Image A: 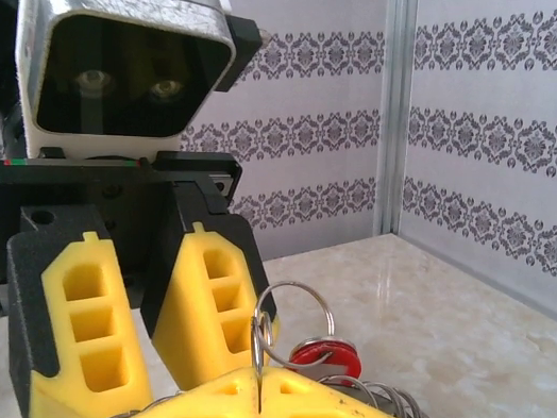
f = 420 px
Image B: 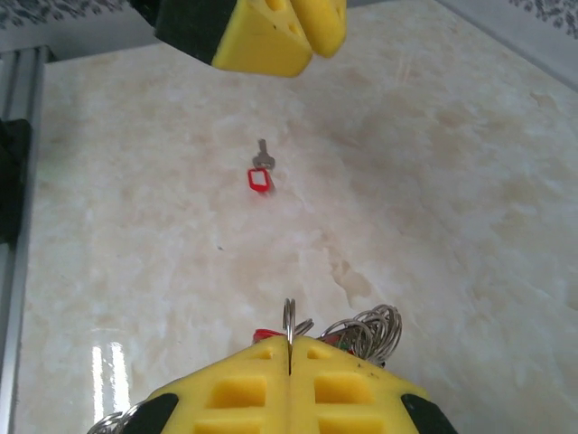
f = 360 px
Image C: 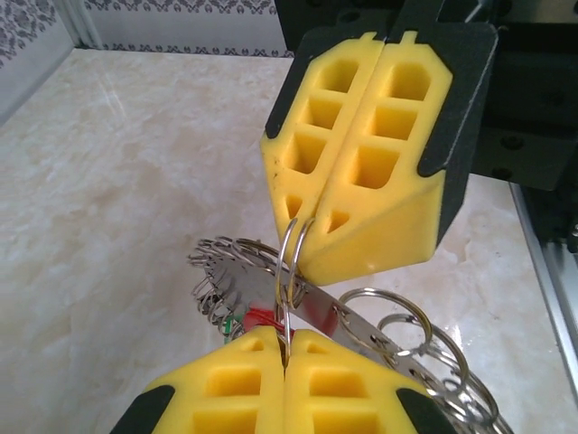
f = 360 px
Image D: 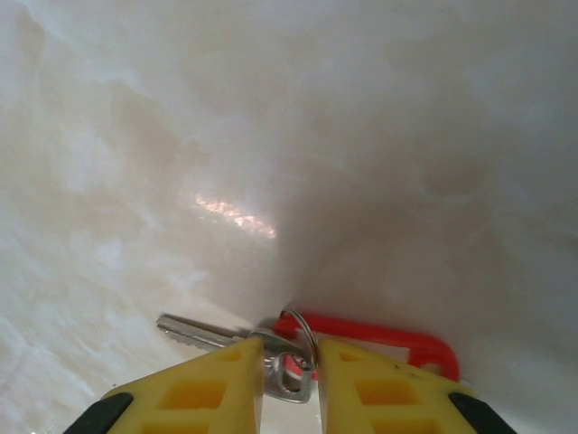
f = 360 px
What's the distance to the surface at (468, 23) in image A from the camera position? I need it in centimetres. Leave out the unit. 67.1
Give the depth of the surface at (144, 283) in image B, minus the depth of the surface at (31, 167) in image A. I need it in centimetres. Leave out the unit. 19.8
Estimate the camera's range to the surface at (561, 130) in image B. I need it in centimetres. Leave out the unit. 44.1
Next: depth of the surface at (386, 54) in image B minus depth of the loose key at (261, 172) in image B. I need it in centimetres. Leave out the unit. 16.3
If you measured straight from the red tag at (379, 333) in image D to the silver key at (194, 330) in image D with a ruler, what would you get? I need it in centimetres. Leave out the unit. 5.8
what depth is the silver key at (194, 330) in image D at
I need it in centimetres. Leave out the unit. 11.2
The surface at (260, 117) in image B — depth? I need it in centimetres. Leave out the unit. 46.4
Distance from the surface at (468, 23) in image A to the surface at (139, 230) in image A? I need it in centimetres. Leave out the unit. 69.1
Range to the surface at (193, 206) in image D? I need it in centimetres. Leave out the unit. 9.7
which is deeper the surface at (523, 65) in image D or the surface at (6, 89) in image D surface at (6, 89) in image D
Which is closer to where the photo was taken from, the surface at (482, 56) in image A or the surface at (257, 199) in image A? surface at (482, 56) in image A
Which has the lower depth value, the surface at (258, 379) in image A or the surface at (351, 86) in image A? surface at (258, 379) in image A
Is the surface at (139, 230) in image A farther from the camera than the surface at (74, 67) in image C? No.
